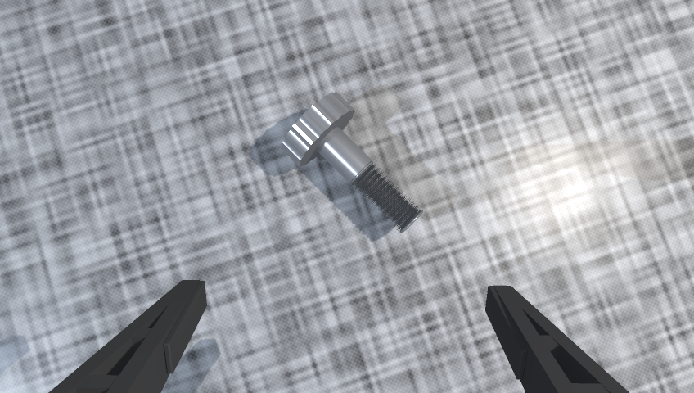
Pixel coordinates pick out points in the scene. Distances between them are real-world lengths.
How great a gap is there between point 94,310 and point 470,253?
19.2 centimetres

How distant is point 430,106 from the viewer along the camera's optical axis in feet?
0.870

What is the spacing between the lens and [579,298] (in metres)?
0.256

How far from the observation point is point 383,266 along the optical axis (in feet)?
0.839

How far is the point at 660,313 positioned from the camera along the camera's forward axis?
25.6cm

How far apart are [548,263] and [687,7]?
0.530 feet

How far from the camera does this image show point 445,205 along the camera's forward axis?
0.852 feet

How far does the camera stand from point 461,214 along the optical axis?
25.9 cm

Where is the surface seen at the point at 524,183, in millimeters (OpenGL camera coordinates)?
(93, 7, -262)

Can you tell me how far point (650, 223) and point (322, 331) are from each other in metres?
0.179

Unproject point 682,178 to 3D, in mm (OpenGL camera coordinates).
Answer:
(177, 9, -264)

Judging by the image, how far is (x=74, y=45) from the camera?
10.43 inches

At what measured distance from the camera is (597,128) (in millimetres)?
266

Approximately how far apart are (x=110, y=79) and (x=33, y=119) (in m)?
0.044
